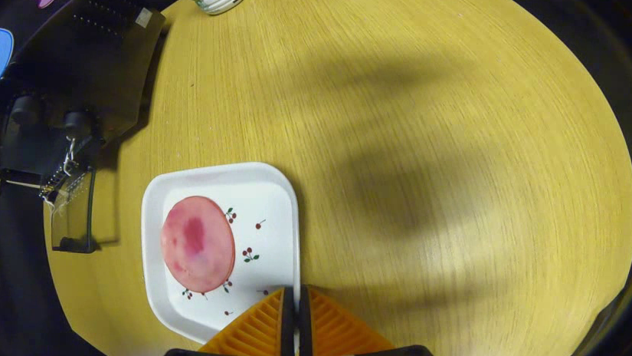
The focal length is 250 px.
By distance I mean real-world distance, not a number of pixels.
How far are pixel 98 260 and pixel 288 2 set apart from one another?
1.542 feet

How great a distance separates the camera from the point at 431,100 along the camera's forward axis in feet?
0.47

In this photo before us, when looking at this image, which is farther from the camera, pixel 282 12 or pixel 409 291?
pixel 282 12

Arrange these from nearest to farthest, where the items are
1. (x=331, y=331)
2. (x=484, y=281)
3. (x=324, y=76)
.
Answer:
(x=331, y=331) < (x=484, y=281) < (x=324, y=76)

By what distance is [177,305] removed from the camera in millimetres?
176

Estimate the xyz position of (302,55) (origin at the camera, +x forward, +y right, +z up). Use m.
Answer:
(0.183, -0.009, 0.115)

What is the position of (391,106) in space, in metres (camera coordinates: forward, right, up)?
(0.151, 0.049, 0.053)

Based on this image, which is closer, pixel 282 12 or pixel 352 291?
pixel 352 291

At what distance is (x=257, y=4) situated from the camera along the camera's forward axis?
0.22 m

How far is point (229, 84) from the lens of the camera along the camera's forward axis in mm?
204

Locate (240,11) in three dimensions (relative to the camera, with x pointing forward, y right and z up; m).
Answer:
(0.230, -0.087, 0.236)

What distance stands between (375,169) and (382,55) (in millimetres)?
98

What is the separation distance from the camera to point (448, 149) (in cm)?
13.4

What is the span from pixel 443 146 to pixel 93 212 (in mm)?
441

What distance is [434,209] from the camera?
0.13 meters

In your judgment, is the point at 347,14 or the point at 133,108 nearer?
the point at 347,14

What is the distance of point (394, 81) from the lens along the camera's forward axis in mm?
153

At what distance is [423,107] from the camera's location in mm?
144

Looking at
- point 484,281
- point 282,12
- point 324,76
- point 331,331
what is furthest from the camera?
point 282,12

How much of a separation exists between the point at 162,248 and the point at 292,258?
0.13m

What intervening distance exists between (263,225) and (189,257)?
0.08m

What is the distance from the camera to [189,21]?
0.27m

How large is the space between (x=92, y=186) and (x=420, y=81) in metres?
0.34
